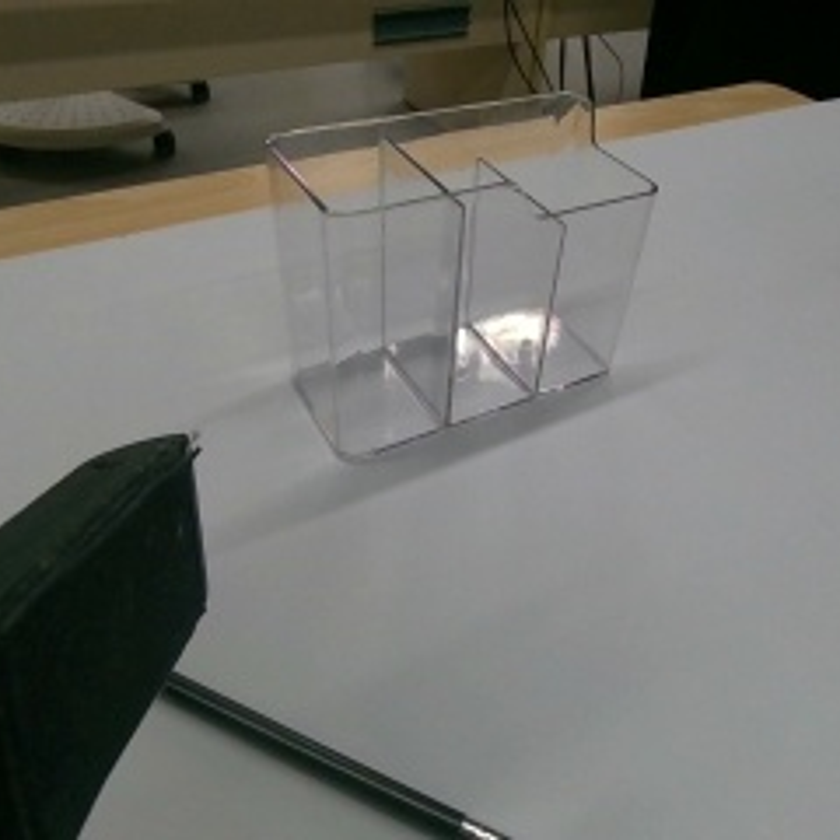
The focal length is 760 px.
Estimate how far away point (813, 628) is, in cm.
24.3
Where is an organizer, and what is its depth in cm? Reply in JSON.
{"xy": [463, 215], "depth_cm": 23.4}
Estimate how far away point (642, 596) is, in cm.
24.7
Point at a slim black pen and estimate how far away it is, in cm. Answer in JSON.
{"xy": [404, 799], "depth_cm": 19.2}
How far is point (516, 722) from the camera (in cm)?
21.3
